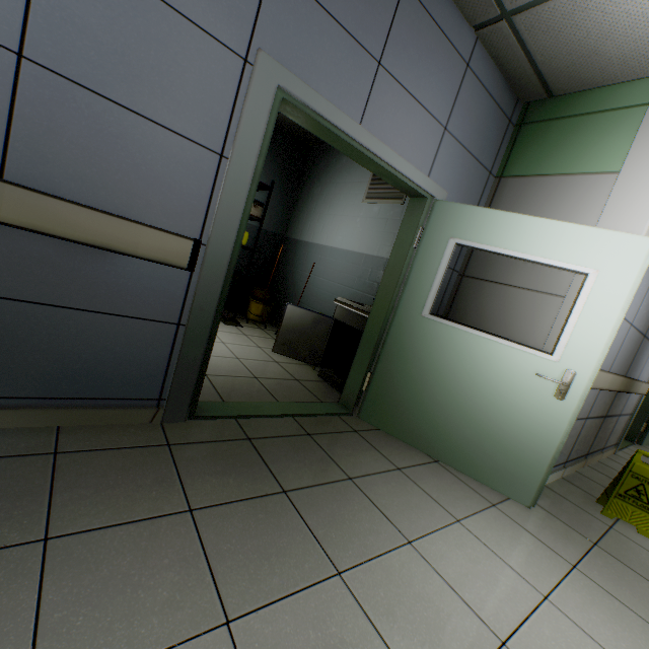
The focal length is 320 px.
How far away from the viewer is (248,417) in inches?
95.0

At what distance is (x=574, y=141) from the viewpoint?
2730 mm

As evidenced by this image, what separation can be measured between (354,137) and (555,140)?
1977 millimetres

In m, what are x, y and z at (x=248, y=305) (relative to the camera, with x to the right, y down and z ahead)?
(-1.28, -0.32, 5.48)

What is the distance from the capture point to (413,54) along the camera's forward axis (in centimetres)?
226

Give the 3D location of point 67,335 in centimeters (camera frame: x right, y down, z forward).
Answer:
(-129, 5, 163)

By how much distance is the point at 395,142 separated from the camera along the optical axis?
7.89 ft

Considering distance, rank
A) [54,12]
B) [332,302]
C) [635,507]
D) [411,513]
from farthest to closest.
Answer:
[332,302]
[635,507]
[411,513]
[54,12]

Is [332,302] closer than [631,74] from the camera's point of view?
No

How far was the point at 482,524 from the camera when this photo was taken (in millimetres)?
2055

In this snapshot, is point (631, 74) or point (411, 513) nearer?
point (411, 513)

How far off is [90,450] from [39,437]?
0.25 metres

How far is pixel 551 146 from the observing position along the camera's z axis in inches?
113

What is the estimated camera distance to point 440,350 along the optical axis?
8.75 ft

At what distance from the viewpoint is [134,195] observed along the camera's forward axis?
1.61 m

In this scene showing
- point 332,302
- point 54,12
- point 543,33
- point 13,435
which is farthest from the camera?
point 332,302

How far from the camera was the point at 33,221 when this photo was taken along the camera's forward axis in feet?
4.55

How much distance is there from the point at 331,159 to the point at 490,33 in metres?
3.18

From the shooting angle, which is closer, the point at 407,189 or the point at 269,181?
the point at 407,189

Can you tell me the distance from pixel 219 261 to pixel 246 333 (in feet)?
9.81

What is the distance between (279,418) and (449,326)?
1.56 metres

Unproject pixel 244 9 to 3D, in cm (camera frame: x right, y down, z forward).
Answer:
(-40, -158, 163)

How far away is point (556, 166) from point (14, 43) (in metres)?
3.57
